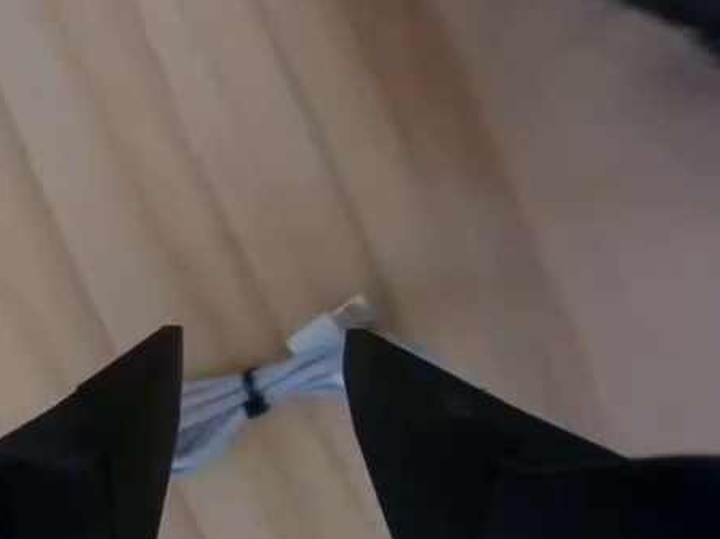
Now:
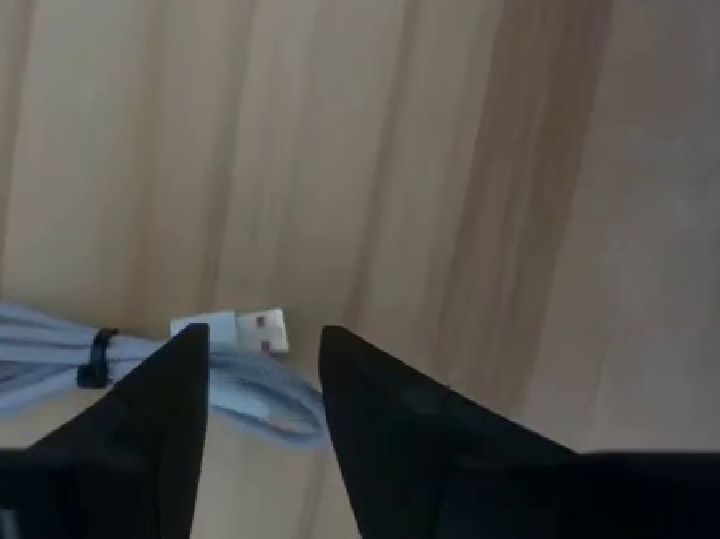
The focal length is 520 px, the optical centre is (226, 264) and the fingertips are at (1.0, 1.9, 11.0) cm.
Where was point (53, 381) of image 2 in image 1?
[229, 424]
